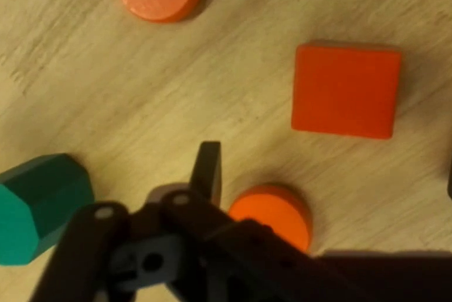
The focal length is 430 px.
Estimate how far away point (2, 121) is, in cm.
21.5
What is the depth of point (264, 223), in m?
0.179
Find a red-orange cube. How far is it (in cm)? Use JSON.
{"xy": [346, 91], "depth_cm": 13.6}
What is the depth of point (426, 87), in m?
0.162
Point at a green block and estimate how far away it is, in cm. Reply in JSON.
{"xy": [27, 212], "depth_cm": 17.4}
